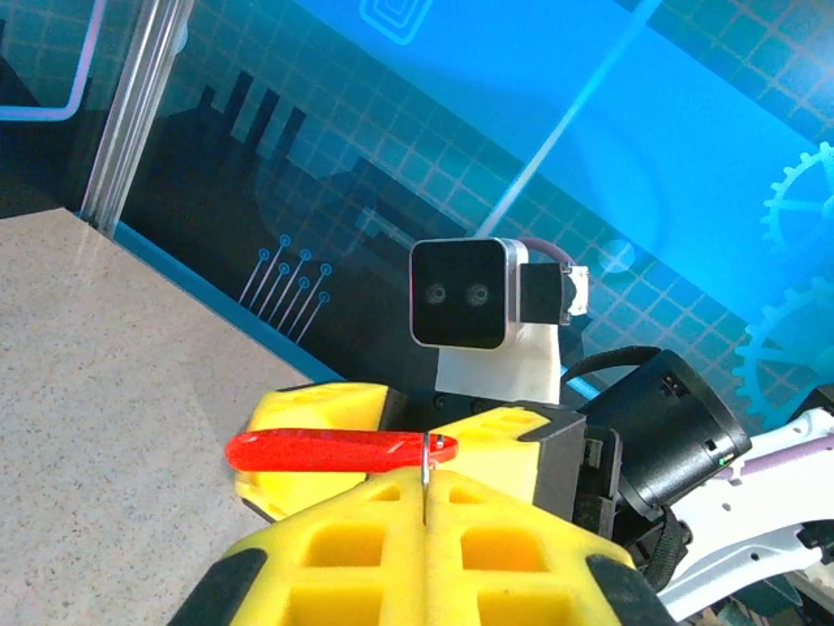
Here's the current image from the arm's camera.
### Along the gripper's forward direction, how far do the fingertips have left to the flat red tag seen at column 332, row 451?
About 0.015 m

